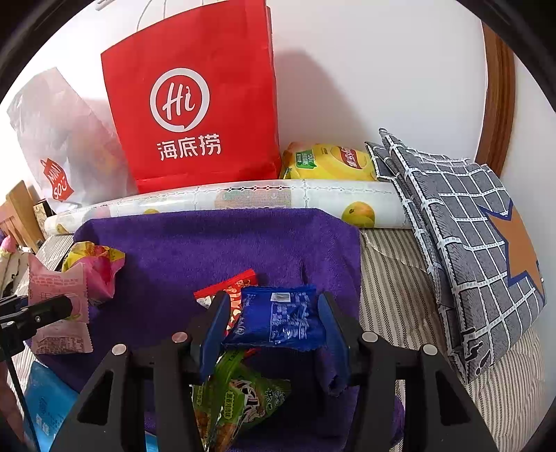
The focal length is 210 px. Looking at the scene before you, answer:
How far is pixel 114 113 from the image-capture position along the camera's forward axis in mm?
193

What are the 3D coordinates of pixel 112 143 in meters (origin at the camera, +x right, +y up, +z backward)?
(-0.277, 0.168, -0.257)

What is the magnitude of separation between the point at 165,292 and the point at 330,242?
6.36 inches

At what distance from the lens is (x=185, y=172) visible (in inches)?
10.31

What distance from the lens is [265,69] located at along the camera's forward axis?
0.165m

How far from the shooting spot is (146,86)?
17.4 centimetres

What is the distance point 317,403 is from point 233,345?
77mm

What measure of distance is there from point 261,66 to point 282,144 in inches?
7.30

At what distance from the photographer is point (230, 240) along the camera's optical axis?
224mm

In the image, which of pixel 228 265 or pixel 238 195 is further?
pixel 238 195

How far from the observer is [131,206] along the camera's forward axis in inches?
9.09

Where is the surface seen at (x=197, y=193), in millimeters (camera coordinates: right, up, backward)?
(-88, 55, -229)

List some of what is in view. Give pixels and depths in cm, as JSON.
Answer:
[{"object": "purple towel", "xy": [208, 243], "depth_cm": 22.4}, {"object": "blue packet", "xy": [278, 320], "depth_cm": 9.9}]

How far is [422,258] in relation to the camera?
8.12 inches

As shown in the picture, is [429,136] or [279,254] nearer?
[279,254]

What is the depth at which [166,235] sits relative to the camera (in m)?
0.230

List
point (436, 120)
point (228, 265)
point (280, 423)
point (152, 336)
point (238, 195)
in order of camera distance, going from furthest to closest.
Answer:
point (436, 120)
point (238, 195)
point (228, 265)
point (152, 336)
point (280, 423)

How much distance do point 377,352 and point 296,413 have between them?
0.088 meters
